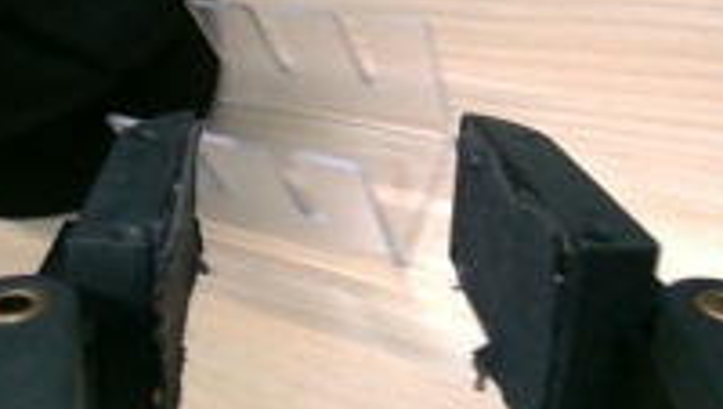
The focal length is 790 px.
At which pixel can you see the rack, and how far away, in m? If it isn't there, say "None".
<327, 128>, 0.347 metres
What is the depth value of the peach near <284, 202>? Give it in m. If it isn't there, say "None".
None
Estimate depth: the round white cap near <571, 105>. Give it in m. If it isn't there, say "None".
None
